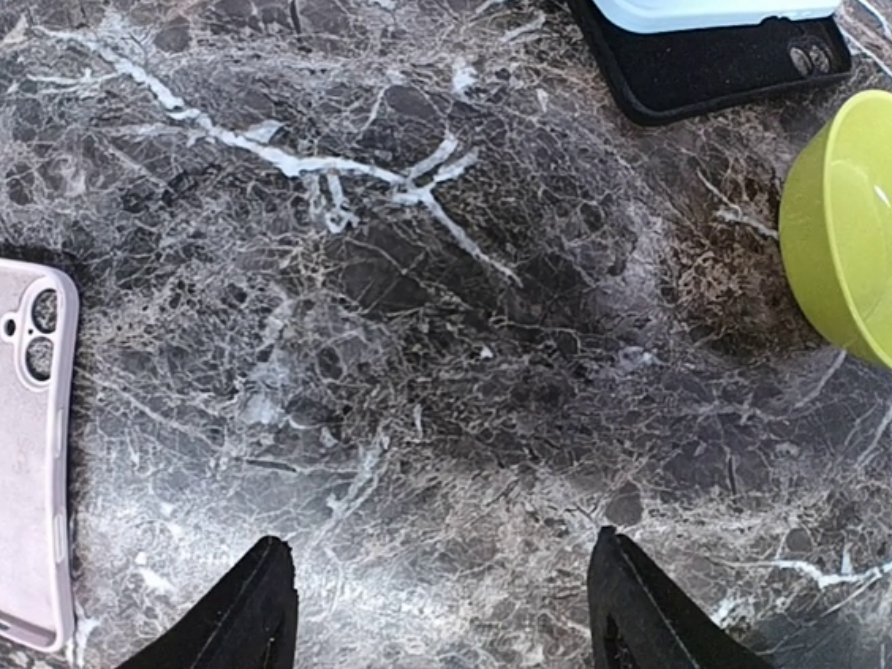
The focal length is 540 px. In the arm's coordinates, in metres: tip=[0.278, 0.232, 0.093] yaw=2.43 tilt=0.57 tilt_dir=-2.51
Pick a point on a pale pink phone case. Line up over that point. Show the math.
Pale pink phone case: pixel (8, 416)
Going straight down, the gripper lands at: (411, 473)
Offset right in the image: about -0.154 m
Offset up in the image: about 0.013 m
Image right, in the arm's axes = (cos(yaw), sin(yaw)) = (cos(2.43), sin(2.43)) = (-0.757, 0.653)
Image up, in the arm's axes = (-sin(yaw), cos(yaw)) = (-0.653, -0.757)
Move = offset right * image right + offset up * image up = -0.154 * (-0.757, 0.653) + 0.013 * (-0.653, -0.757) = (0.108, -0.110) m
Target = tip + move = (0.278, 0.232) + (0.108, -0.110) = (0.386, 0.122) m
Length of the move = sqrt(0.108^2 + (-0.110)^2) = 0.154 m
Lined up to begin with (within 0.02 m)? 0.154 >= 0.02, so no
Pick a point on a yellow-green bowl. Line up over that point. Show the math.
Yellow-green bowl: pixel (873, 190)
Going straight down, the gripper lands at: (411, 473)
Offset right in the image: about 0.209 m
Offset up in the image: about 0.106 m
Image right, in the arm's axes = (cos(yaw), sin(yaw)) = (cos(2.43), sin(2.43)) = (-0.757, 0.653)
Image up, in the arm's axes = (-sin(yaw), cos(yaw)) = (-0.653, -0.757)
Move = offset right * image right + offset up * image up = 0.209 * (-0.757, 0.653) + 0.106 * (-0.653, -0.757) = (-0.227, 0.056) m
Target = tip + move = (0.278, 0.232) + (-0.227, 0.056) = (0.051, 0.288) m
Length of the move = sqrt((-0.227)^2 + 0.056^2) = 0.234 m
Lined up to begin with (within 0.02 m)? 0.234 >= 0.02, so no
